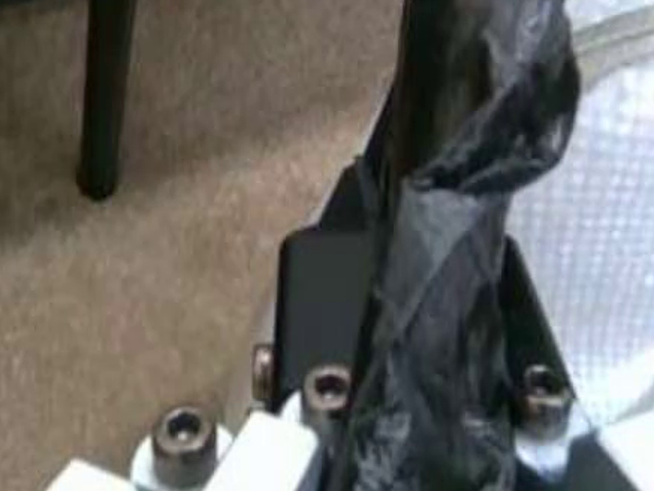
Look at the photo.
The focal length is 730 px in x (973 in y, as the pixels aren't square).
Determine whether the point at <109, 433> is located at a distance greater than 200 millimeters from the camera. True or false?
True.
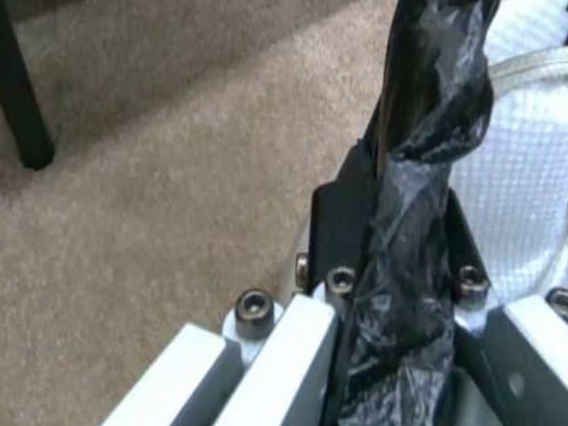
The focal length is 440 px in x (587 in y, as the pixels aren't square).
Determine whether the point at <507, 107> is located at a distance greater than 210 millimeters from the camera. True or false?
False.
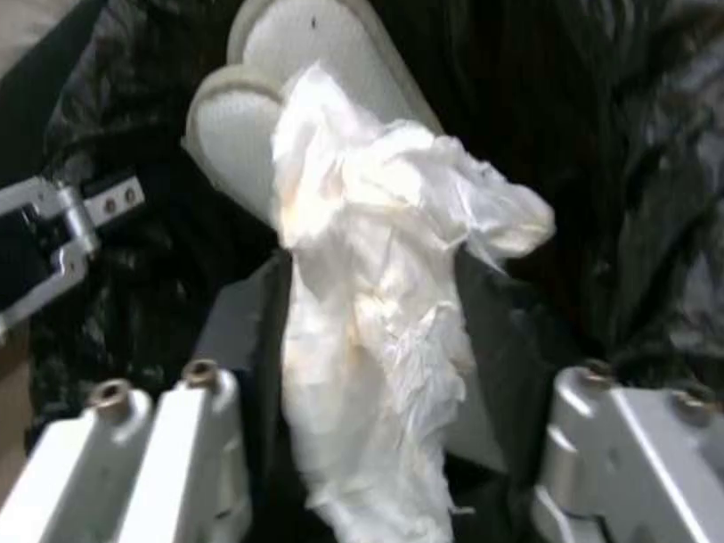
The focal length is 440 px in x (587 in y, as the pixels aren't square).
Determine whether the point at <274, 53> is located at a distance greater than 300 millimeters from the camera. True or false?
False.
